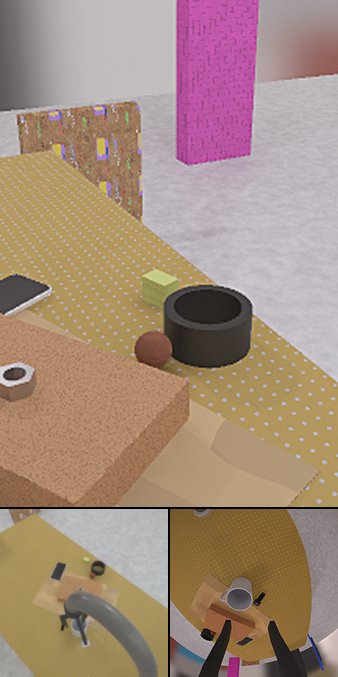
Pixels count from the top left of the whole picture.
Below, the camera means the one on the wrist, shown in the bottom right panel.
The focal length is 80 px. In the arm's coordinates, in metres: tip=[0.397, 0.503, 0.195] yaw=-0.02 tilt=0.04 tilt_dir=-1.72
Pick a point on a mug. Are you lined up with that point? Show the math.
Mug: at (239, 595)
Going straight down, the gripper lands at: (249, 592)
Offset right in the picture: about -0.038 m
Offset up in the picture: about -0.068 m
Picture right, in the arm's axes = (cos(yaw), sin(yaw)) = (cos(-0.02), sin(-0.02)) = (1.000, -0.020)
Picture up, in the arm's axes = (-sin(yaw), cos(yaw)) = (0.020, 1.000)
Move = offset right * picture right + offset up * picture up = -0.038 * (1.000, -0.020) + (-0.068) * (0.020, 1.000) = (-0.039, -0.067) m
Goal = tip + move = (0.397, 0.503) + (-0.039, -0.067) = (0.358, 0.436) m
Distance to move = sqrt((-0.039)^2 + (-0.067)^2) = 0.078 m
Lined up (within 0.02 m)? 0.078 >= 0.02, so no
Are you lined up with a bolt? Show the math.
Bolt: at (258, 601)
Going straight down, the gripper lands at: (249, 592)
Offset right in the picture: about 0.045 m
Offset up in the picture: about -0.085 m
Picture right, in the arm's axes = (cos(yaw), sin(yaw)) = (cos(-0.02), sin(-0.02)) = (1.000, -0.020)
Picture up, in the arm's axes = (-sin(yaw), cos(yaw)) = (0.020, 1.000)
Move = offset right * picture right + offset up * picture up = 0.045 * (1.000, -0.020) + (-0.085) * (0.020, 1.000) = (0.043, -0.086) m
Goal = tip + move = (0.397, 0.503) + (0.043, -0.086) = (0.440, 0.417) m
Distance to move = sqrt(0.043^2 + (-0.086)^2) = 0.096 m
Lined up (within 0.02 m)? 0.096 >= 0.02, so no
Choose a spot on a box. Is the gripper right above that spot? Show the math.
Box: at (218, 620)
Going straight down, the gripper lands at: (249, 592)
Offset right in the picture: about -0.138 m
Offset up in the picture: about -0.192 m
Picture right, in the arm's axes = (cos(yaw), sin(yaw)) = (cos(-0.02), sin(-0.02)) = (1.000, -0.020)
Picture up, in the arm's axes = (-sin(yaw), cos(yaw)) = (0.020, 1.000)
Move = offset right * picture right + offset up * picture up = -0.138 * (1.000, -0.020) + (-0.192) * (0.020, 1.000) = (-0.142, -0.189) m
Goal = tip + move = (0.397, 0.503) + (-0.142, -0.189) = (0.255, 0.314) m
Distance to move = sqrt((-0.142)^2 + (-0.189)^2) = 0.236 m
Lined up (within 0.02 m)? 0.236 >= 0.02, so no
